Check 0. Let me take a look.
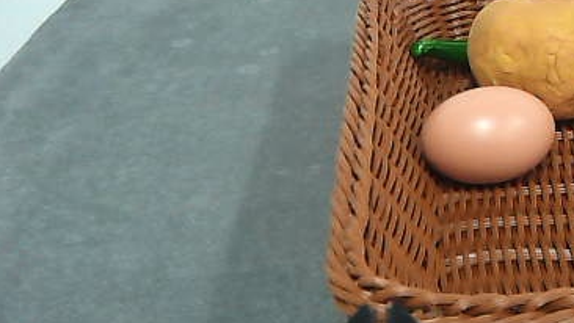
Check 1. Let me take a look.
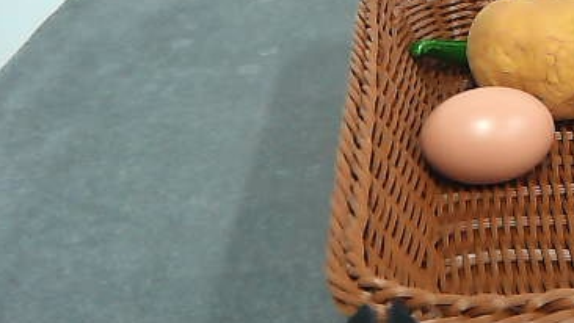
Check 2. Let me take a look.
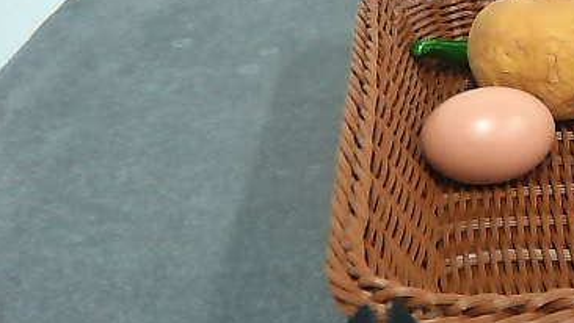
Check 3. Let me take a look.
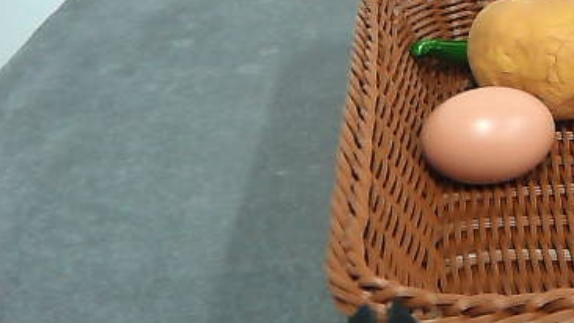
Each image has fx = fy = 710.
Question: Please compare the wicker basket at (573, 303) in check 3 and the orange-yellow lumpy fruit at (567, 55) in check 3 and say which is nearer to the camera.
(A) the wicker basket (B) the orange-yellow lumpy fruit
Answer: (A) the wicker basket

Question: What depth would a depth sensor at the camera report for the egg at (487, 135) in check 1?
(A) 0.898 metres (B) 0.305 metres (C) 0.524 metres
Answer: (B) 0.305 metres

